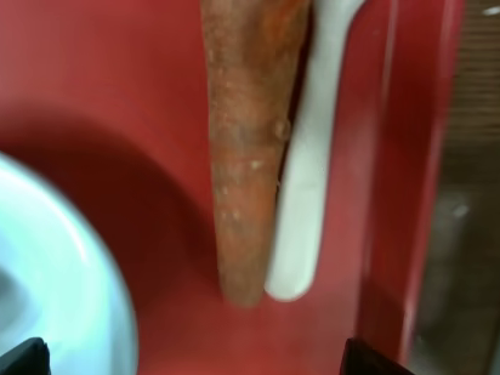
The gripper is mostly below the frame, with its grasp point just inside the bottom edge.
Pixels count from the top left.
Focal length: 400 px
(1) What is the Euclidean distance from the gripper fingertips to the red tray located at (64, 79)?
A: 21.9 centimetres
B: 14.3 centimetres
C: 9.4 centimetres
Solution: C
(2) If I wanted my jaws lined up with the rough orange-brown carrot stick located at (253, 28), how far would I slide sideways?
Solution: Right by 1.5 centimetres.
(3) In the picture from the camera on the wrist, what's the up/down difference between the rough orange-brown carrot stick located at (253, 28) and the gripper's direction line?
A: up by 7.2 centimetres
B: down by 7.2 centimetres
Solution: A
(4) Along the gripper's axis, how far is the rough orange-brown carrot stick located at (253, 28) ahead of the jaws?
A: 16.4 centimetres
B: 4.4 centimetres
C: 8.5 centimetres
Solution: B
